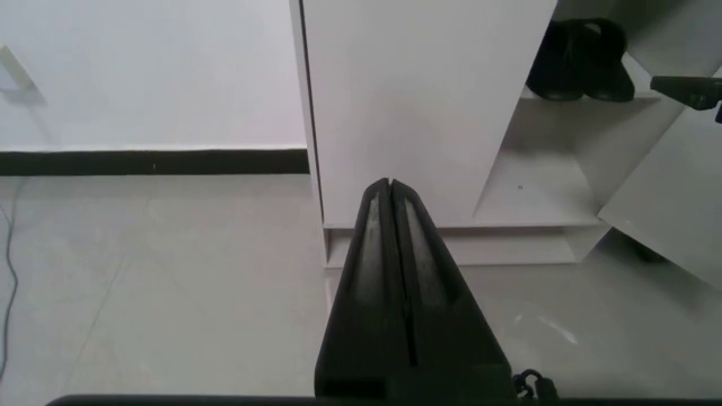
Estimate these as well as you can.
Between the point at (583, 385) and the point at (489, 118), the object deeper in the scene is the point at (583, 385).
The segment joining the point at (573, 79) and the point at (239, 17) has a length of 43.7cm.
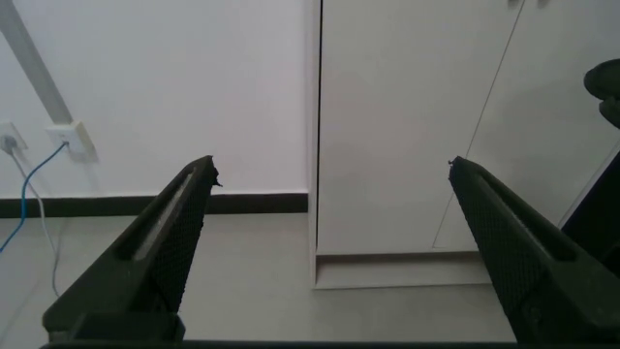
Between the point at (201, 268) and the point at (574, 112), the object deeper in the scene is the point at (201, 268).
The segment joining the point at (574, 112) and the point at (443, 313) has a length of 40.0cm.
